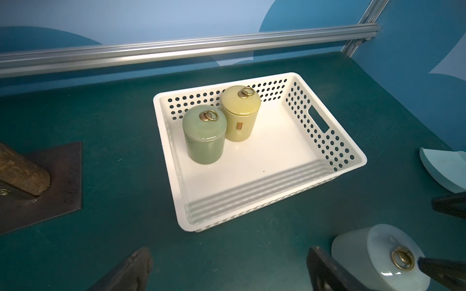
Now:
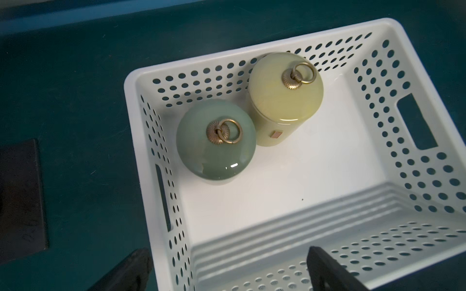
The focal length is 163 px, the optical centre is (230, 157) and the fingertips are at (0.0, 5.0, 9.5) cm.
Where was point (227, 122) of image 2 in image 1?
[210, 111]
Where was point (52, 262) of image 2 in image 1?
[83, 219]
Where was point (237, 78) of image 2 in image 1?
[216, 101]
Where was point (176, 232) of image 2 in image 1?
[182, 188]
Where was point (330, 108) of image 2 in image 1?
[276, 120]
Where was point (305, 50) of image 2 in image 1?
[252, 86]
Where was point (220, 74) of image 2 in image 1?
[206, 98]
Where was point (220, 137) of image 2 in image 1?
[206, 117]
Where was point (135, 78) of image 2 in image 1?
[159, 97]
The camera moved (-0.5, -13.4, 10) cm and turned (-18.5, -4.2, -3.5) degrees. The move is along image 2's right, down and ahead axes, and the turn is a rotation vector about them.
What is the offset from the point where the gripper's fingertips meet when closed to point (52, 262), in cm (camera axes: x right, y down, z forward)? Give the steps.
Match in image 1: (83, 219)
Lens distortion: small
Without the rotation = (83, 219) rotated by (18.5, 4.2, 3.5) degrees = (109, 154)
Disparity in y = 154 - 262 = -108 px
Pixels from centre = 154 - 157 = -3 px
Depth = (focal length * move down - pixels from centre * move ahead) / disparity = (163 * (-13.4) - (-3) * 10) / (-108) = (-2184.2 - (-30)) / (-108) = -2154.2 / (-108) = 19.9 cm
Right of the camera ~ -21.8 cm
Down from the camera ~ 11.9 cm
Offset = (right, down, depth) - fingertips = (-21.8, 11.9, 19.9) - (0.0, 5.0, 9.5) = (-21.8, 6.9, 10.4) cm
Between the fingers? no
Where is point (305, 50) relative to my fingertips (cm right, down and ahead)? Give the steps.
Match in image 1: (252, 86)
Lens distortion: small, but non-square pixels can throw off triangulation
Depth ~ 21.2 cm
Right of the camera ~ 9.8 cm
Down from the camera ~ -13.2 cm
Offset = (right, down, depth) - fingertips = (9.8, -13.2, 21.2) - (0.0, 5.0, 9.5) = (9.8, -18.2, 11.7) cm
Between the fingers? no
